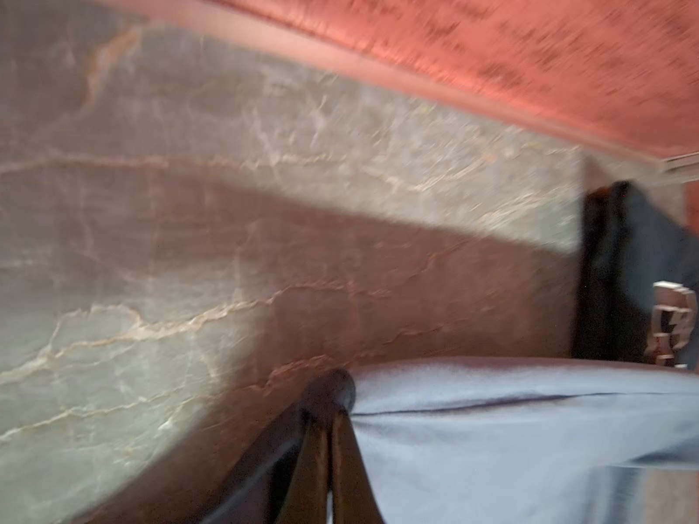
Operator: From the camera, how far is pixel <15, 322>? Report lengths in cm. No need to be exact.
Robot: 10
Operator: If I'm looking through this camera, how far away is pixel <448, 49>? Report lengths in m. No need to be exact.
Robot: 0.21
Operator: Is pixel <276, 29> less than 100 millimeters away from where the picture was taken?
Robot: No.
